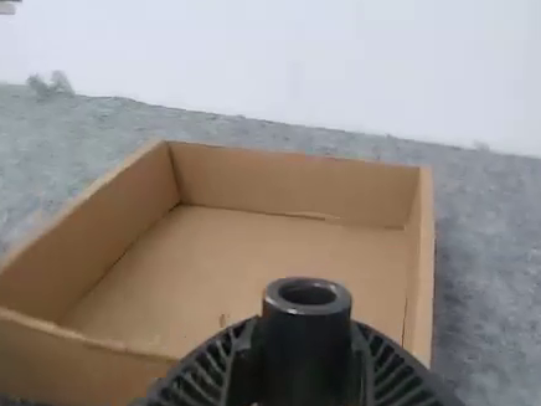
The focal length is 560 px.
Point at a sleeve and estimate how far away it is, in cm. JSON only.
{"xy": [304, 374], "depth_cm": 11.2}
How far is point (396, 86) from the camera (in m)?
0.419
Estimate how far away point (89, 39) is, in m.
0.467
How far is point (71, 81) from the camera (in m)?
0.491
